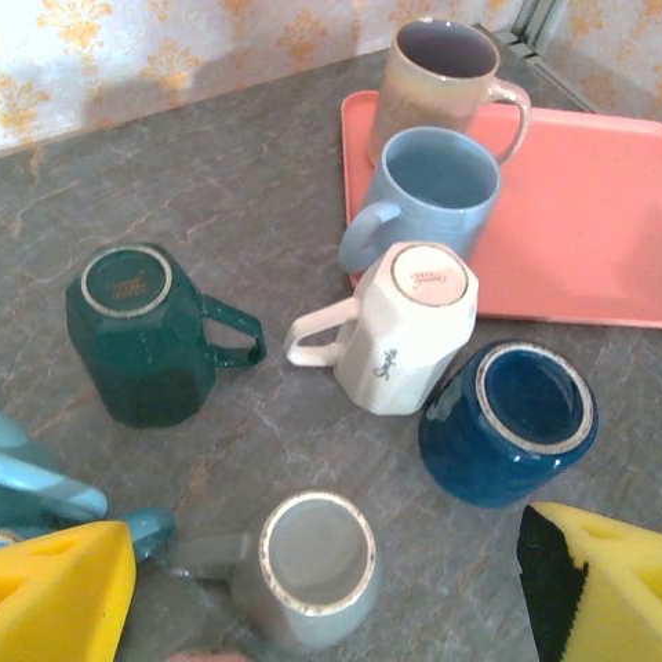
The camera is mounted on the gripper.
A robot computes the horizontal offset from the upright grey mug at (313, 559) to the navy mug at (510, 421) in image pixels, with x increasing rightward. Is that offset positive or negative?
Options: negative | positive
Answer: positive
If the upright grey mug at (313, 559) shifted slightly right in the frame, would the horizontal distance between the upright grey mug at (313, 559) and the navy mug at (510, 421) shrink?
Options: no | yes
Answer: yes
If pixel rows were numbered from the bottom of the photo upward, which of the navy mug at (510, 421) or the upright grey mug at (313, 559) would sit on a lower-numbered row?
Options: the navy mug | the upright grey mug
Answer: the upright grey mug
